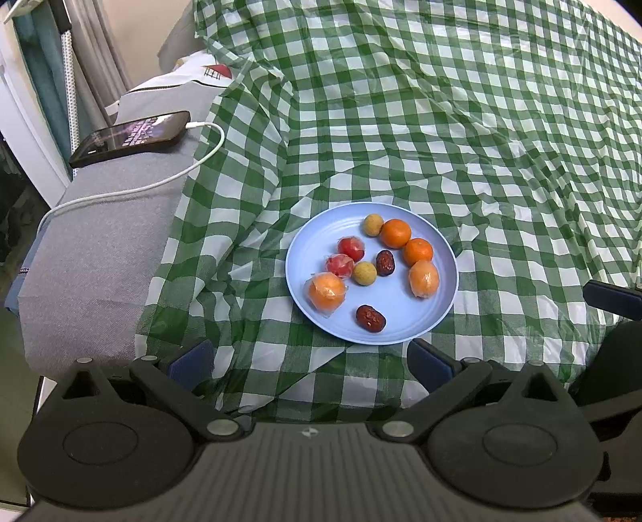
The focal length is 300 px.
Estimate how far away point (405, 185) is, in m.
0.439
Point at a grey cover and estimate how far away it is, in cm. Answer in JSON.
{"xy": [100, 249], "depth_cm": 20.8}
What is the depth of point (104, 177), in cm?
25.4
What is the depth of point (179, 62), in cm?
48.2
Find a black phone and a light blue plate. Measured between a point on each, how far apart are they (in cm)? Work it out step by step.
Black phone: at (133, 136), depth ≈ 28.3 cm
Light blue plate: at (421, 321), depth ≈ 30.3 cm
Difference across the image ≈ 39.4 cm
Depth difference = 30.3 − 28.3 = 2.0 cm
Distance = √(difference across the image² + depth difference²) = √(39.4² + 2.0²) = 39.5 cm
